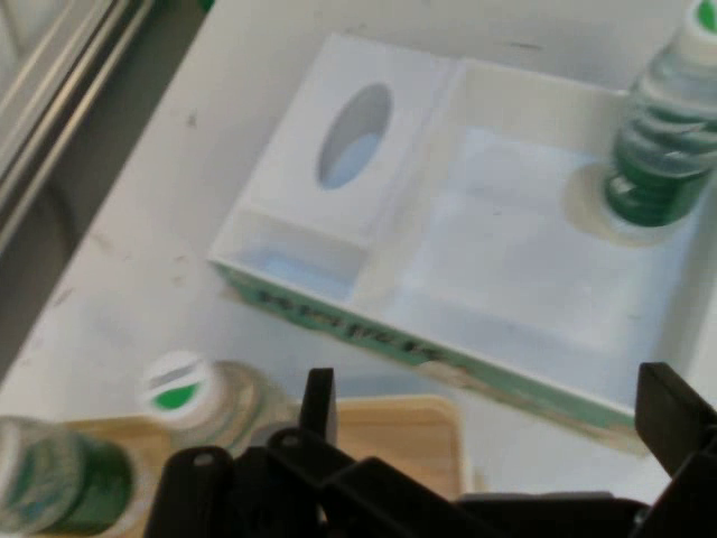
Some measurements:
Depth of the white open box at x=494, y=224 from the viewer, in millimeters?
Roughly 504 millimeters
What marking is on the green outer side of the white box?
Dark lettering
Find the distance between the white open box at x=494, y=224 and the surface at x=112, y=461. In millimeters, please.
Roughly 305 millimeters
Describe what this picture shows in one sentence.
A black gripper is above a white surface holding a white open box with a bottle in it, and a light brown tray with two more bottles.
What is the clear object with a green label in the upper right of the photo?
A bottle
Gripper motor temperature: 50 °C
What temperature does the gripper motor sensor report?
The gripper motor temperature is 50 °C.
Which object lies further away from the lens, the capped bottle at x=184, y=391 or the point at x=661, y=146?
The point at x=661, y=146
